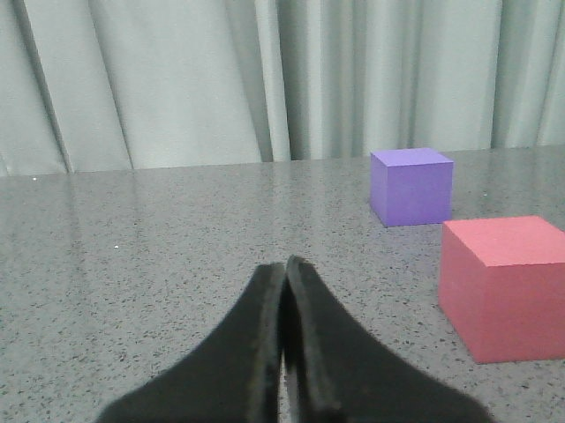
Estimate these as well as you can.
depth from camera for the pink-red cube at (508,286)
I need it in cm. 21.8 cm
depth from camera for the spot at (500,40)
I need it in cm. 62.8 cm
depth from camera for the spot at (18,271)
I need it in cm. 36.4 cm
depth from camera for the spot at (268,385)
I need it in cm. 6.8 cm
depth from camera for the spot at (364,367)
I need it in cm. 6.8 cm
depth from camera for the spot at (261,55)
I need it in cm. 61.3 cm
